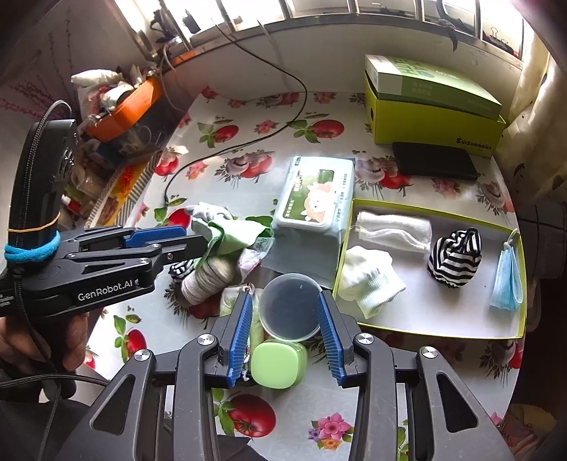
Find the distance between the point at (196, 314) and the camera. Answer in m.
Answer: 0.299 m from the camera.
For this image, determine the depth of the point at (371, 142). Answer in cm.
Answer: About 35.3 cm.
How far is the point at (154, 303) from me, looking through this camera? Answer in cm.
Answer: Close to 32.8 cm.
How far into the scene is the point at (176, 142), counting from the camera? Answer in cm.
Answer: It's about 45.9 cm away.
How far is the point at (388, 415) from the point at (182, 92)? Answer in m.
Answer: Close to 0.758 m.
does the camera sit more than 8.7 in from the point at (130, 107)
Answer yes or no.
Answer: yes
